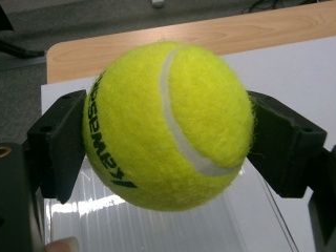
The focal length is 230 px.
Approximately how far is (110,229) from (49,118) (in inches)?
6.47

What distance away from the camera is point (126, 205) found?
220 millimetres

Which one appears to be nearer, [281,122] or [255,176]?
[281,122]

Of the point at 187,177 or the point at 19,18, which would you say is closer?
the point at 187,177

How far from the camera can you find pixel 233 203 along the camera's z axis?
235 millimetres

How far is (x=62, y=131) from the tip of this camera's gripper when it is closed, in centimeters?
4.6

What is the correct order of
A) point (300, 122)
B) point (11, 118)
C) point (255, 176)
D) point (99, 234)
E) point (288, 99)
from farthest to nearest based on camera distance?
point (11, 118) > point (288, 99) > point (255, 176) > point (99, 234) > point (300, 122)

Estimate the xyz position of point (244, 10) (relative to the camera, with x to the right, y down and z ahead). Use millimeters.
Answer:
(476, -732, 1473)

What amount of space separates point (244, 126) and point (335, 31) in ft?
1.513

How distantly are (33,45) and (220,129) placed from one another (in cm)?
141.8

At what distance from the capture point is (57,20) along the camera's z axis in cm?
129.3

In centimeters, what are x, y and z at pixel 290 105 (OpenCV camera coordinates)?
(15.5, -2.6, 30.2)

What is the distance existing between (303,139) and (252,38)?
1.176 feet

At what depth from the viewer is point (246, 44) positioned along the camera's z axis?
38.1cm

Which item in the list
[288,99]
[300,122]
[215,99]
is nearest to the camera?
[215,99]

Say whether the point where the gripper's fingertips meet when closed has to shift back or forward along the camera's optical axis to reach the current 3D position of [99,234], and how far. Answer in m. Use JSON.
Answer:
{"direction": "forward", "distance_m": 0.098}

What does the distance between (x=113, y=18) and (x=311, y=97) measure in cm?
130.1

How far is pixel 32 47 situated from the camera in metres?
1.175

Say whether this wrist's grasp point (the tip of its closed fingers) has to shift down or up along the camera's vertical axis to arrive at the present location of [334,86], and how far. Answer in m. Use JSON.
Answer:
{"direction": "up", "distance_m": 0.048}

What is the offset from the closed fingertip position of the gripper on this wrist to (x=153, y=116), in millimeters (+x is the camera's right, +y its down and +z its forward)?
(1, 2, -50)

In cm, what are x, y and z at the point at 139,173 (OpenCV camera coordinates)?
(-0.8, 1.3, 6.3)

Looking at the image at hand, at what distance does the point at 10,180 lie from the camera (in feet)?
0.193

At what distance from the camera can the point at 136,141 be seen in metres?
0.060

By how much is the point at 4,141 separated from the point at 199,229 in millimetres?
1023

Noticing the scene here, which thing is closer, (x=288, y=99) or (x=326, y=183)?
(x=326, y=183)

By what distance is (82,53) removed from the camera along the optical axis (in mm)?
348

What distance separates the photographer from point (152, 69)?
0.060m
